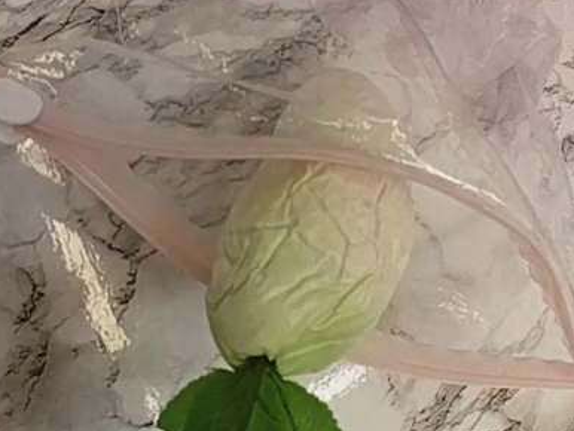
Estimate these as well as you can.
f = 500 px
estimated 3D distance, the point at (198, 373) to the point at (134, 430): 3.1 centimetres
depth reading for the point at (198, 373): 17.4 centimetres
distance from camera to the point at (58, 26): 17.1 centimetres
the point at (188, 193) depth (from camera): 18.3 centimetres
